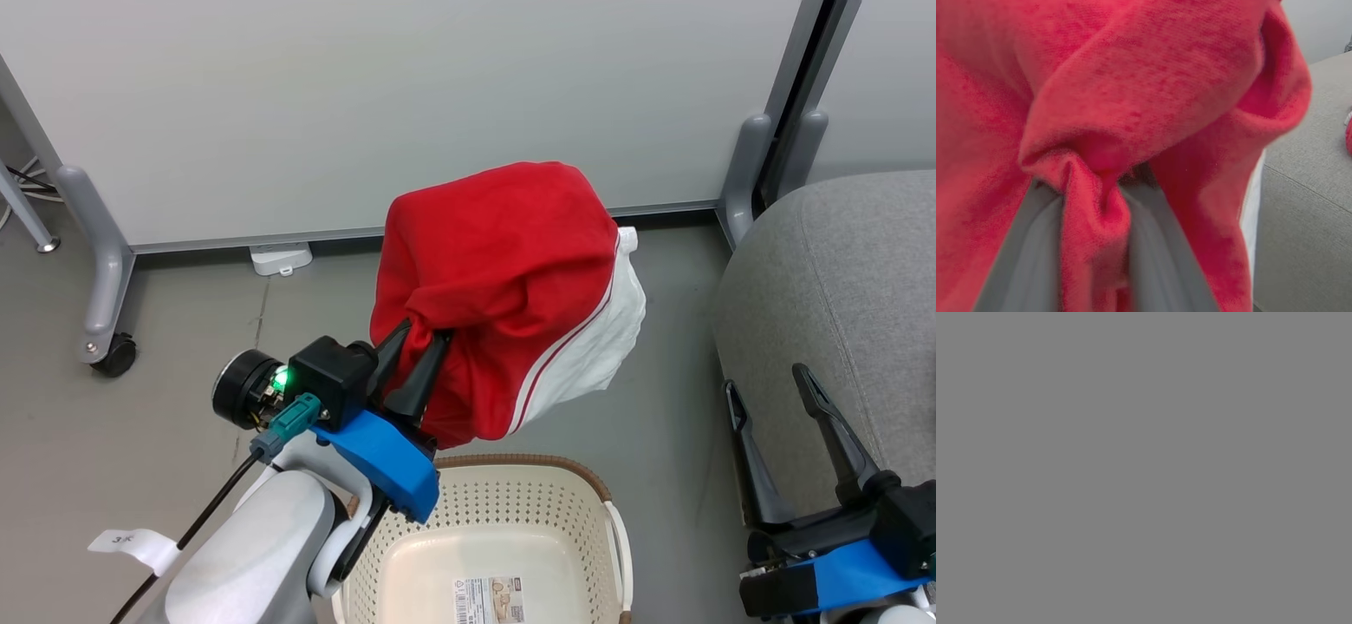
The spot at pixel (1185, 61) has a depth from the camera of 0.073 metres.
The spot at pixel (1001, 16) has a depth from the camera of 0.078 metres.
The spot at pixel (963, 11) has a depth from the camera of 0.083 metres.
The spot at pixel (976, 22) has a depth from the camera of 0.082 metres.
The spot at pixel (951, 105) has a depth from the camera of 0.095 metres.
